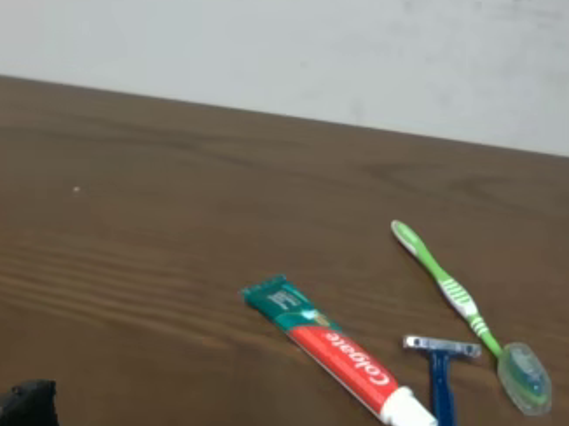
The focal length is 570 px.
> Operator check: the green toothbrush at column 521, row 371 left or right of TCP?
Hmm, right.
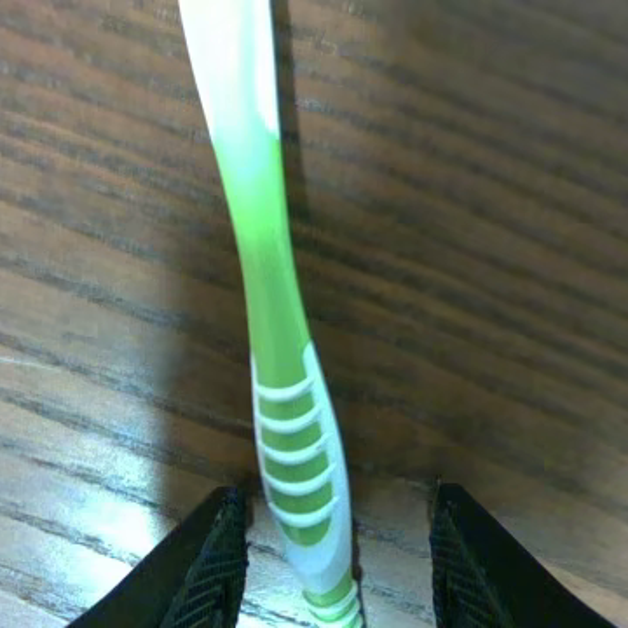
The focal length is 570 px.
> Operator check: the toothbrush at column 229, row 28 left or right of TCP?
Hmm, left.
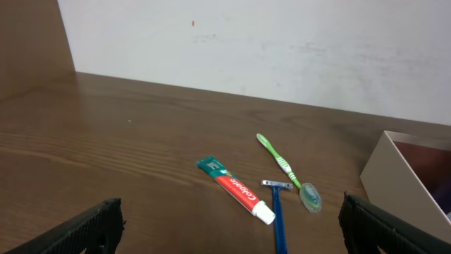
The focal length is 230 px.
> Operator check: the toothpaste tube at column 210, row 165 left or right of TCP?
Hmm, left.
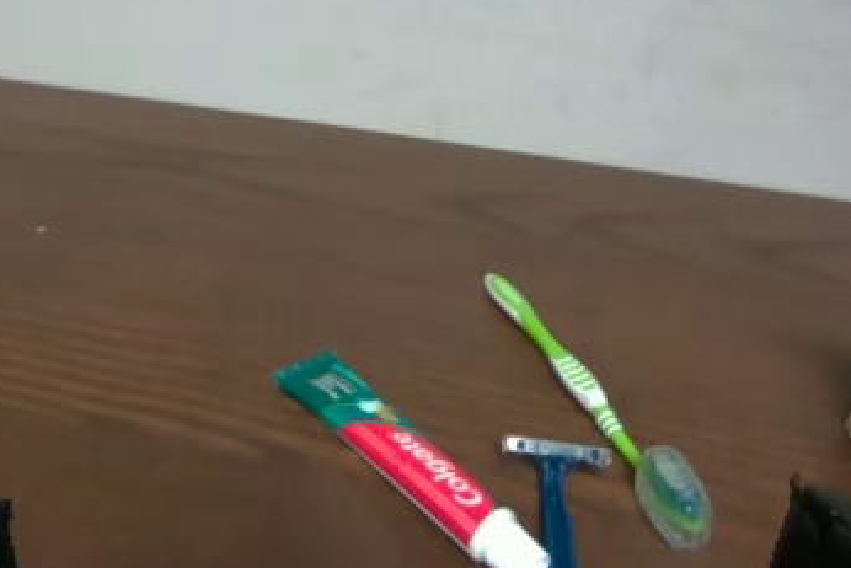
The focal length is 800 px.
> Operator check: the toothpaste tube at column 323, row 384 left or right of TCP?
Hmm, left.
